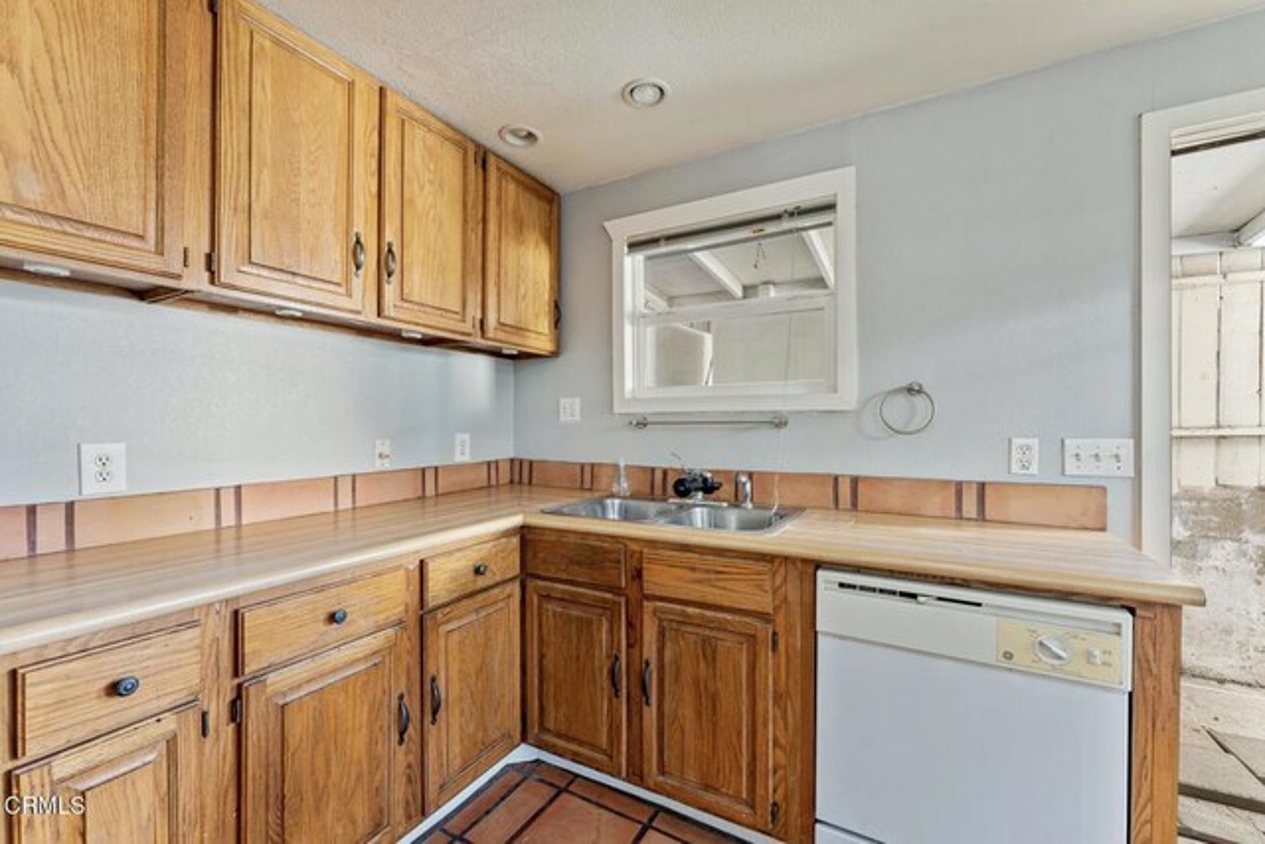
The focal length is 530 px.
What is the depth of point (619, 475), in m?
2.21
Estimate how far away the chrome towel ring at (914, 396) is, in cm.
176.6
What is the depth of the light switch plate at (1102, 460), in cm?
152.2
